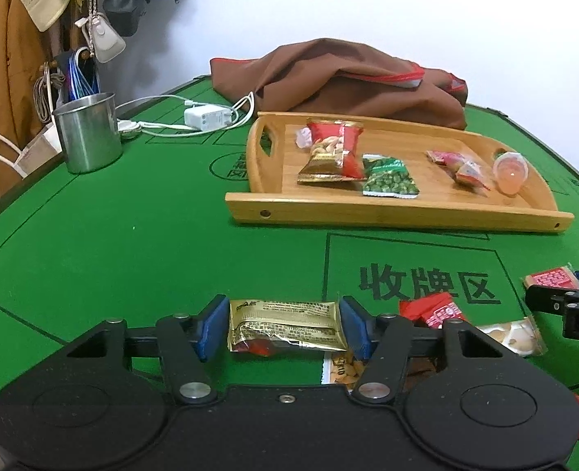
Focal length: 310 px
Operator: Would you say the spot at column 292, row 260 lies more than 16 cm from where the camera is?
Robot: yes
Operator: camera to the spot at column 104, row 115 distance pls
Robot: about 31.5 cm
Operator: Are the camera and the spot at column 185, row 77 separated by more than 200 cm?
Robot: no
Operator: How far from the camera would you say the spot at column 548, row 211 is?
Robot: about 23.7 cm
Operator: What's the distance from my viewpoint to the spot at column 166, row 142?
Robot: about 40.1 cm
